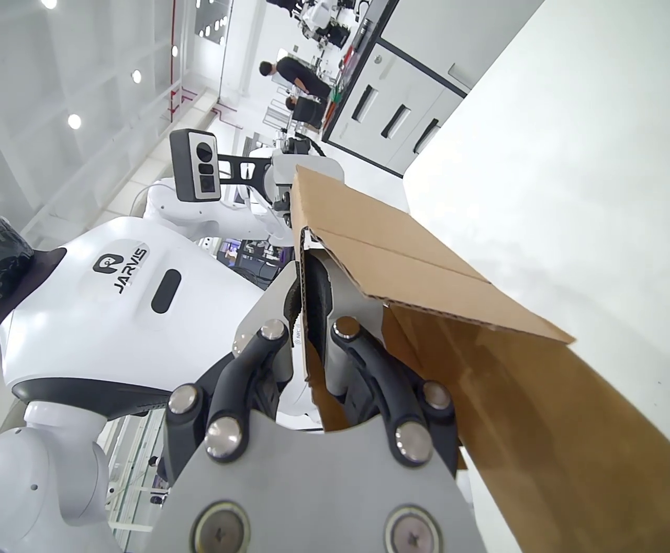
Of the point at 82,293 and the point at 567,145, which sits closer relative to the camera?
the point at 82,293

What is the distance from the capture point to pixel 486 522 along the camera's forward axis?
11.52 inches

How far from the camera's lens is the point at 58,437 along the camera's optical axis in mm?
267

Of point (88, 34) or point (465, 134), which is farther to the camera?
point (88, 34)

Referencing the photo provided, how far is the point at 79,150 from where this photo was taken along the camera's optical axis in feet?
11.497

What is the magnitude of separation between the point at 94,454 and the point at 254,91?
24.006 feet

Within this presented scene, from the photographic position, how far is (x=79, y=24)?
2.745 metres

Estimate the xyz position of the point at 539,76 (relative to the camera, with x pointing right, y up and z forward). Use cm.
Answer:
(38.2, 34.4, 38.9)

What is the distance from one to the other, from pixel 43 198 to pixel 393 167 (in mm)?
4664

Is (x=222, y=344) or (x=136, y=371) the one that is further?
(x=222, y=344)

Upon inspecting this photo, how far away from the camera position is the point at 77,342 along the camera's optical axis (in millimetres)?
281

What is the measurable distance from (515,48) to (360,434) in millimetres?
732

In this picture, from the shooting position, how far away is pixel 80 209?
3.832 metres

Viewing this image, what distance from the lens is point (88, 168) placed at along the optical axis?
3742mm

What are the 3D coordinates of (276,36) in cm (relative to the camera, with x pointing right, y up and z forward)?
(-92.3, 493.8, 495.0)

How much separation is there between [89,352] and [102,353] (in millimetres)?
14

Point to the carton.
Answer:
[419, 273]

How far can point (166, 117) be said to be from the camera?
16.595ft
